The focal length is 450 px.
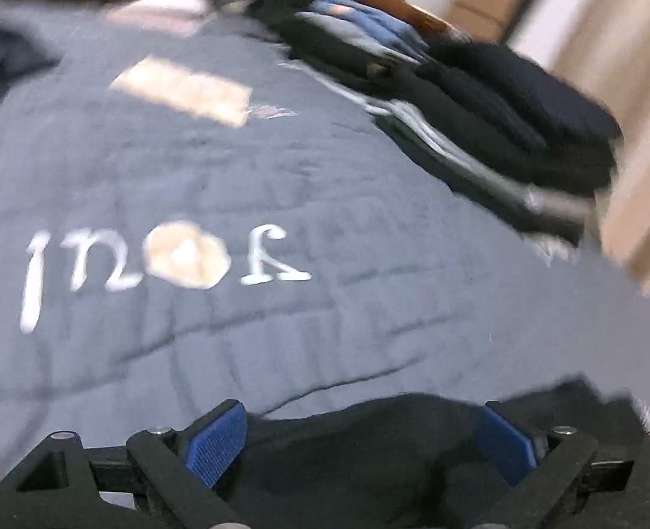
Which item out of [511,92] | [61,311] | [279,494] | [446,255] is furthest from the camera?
[511,92]

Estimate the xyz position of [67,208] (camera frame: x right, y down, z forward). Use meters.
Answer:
(-0.181, -0.042, 0.274)

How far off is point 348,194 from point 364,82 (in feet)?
1.556

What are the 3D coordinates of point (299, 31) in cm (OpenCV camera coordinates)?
(-6.9, -55.0, 95.5)

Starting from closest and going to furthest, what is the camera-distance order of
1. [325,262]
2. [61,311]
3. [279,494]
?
1. [279,494]
2. [61,311]
3. [325,262]

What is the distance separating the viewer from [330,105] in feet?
2.510

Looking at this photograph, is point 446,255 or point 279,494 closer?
point 279,494

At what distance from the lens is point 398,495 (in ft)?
0.526

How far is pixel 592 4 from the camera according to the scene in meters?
1.272

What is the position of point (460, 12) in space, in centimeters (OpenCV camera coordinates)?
(56.5, -112.4, 167.9)

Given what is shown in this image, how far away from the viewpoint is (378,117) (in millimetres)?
794

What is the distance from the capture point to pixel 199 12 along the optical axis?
3.461 feet

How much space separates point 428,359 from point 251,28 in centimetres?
116.0

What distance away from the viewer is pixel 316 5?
0.932 m

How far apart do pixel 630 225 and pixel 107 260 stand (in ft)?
4.953

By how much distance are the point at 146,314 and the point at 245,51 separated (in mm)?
860

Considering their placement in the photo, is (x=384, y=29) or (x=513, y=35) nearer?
(x=384, y=29)

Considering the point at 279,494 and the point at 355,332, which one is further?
the point at 355,332

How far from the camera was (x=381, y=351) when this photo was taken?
0.965ft

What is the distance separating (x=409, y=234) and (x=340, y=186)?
0.094 metres

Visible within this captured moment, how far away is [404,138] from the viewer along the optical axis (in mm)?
728

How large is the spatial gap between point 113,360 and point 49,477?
0.439 feet

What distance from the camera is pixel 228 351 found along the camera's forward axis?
0.794 feet
